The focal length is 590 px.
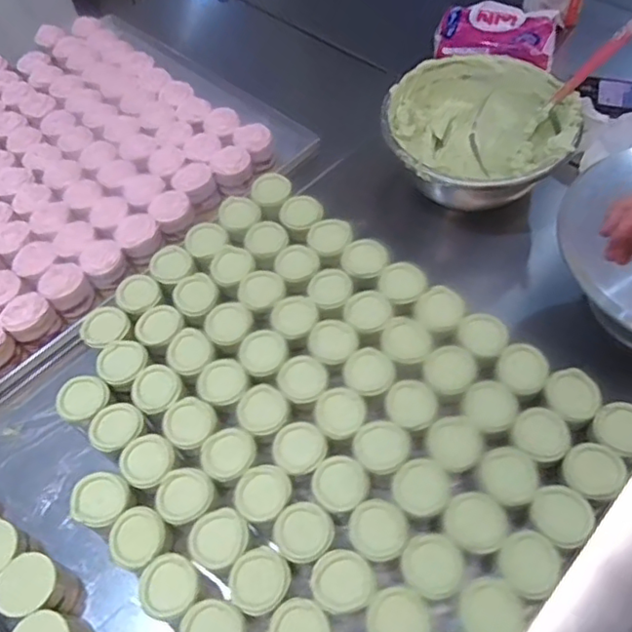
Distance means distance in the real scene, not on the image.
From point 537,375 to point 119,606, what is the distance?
505 mm

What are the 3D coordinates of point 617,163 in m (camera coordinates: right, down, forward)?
(0.368, -0.186, 0.717)

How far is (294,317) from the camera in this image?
0.704 meters

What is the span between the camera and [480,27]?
952 millimetres

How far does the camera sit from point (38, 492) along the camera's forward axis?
0.676 metres

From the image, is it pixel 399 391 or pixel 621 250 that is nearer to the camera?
pixel 621 250

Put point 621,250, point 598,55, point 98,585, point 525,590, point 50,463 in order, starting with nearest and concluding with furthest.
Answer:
1. point 621,250
2. point 525,590
3. point 98,585
4. point 50,463
5. point 598,55

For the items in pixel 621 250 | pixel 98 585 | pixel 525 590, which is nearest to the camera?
pixel 621 250

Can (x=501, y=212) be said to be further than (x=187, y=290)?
Yes

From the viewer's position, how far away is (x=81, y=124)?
94.0 centimetres

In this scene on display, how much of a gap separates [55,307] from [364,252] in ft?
1.330

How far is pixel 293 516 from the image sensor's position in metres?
0.584

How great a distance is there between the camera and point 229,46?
1321 mm

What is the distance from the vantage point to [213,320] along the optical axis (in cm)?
71.0

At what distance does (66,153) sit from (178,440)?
1.714 feet

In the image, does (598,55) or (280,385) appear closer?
(280,385)

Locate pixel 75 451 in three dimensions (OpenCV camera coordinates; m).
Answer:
(-0.285, 0.160, 0.697)

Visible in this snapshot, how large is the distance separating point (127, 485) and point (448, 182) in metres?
0.523

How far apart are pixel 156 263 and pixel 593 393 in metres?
0.535

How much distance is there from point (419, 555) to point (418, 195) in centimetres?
51.2

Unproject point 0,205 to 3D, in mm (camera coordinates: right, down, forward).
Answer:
(-456, -160, 850)

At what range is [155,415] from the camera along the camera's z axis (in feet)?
2.161

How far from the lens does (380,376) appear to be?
2.178 feet
